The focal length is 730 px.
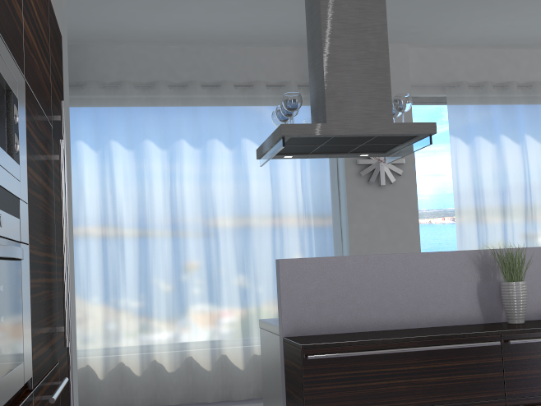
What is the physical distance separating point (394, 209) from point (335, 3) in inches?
129

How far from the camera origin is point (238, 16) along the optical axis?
21.4 ft

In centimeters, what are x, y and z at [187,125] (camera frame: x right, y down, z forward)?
(-81, -76, 714)

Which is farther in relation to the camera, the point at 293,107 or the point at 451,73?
the point at 451,73

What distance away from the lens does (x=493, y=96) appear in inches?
306

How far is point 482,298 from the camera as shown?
4.39 m

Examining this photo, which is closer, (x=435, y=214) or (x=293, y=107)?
(x=293, y=107)

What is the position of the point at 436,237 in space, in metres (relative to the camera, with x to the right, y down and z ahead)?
(1.76, 0.37, 7.71)

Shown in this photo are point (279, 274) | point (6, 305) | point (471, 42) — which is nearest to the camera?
point (6, 305)

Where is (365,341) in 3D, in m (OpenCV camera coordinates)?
(0.49, 0.71, 3.74)

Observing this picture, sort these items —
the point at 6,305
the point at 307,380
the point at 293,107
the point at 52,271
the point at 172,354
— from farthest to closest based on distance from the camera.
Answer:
1. the point at 172,354
2. the point at 293,107
3. the point at 307,380
4. the point at 52,271
5. the point at 6,305

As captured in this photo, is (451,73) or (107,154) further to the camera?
(451,73)

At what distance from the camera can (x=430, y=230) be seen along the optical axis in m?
7.71

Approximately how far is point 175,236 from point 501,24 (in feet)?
12.3

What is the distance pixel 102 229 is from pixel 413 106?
3502 mm

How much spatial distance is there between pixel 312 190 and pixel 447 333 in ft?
11.8

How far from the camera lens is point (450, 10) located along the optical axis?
6.62m

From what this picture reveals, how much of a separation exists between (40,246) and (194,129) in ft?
15.0

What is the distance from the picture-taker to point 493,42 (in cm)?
766

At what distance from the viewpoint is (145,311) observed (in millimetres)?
6891

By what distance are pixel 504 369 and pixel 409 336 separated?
554 millimetres

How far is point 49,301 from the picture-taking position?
2.83 meters

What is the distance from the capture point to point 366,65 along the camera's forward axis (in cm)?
447
